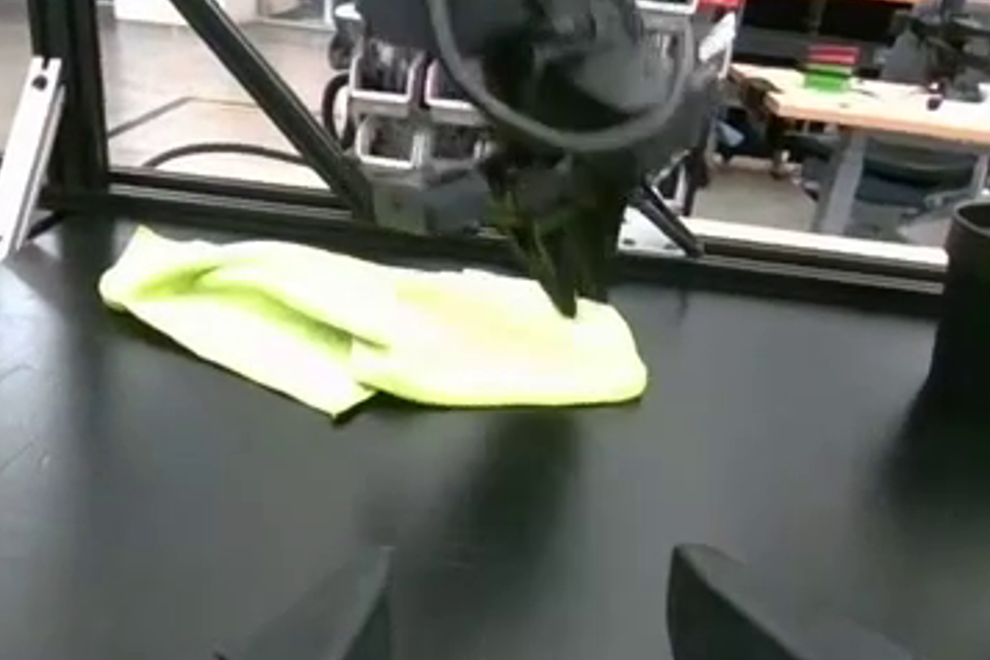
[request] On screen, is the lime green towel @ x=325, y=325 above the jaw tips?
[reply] yes
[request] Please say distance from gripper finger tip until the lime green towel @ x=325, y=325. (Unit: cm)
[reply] 39.7
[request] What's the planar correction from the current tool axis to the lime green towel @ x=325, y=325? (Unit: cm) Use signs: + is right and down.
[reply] -7.6, 6.4
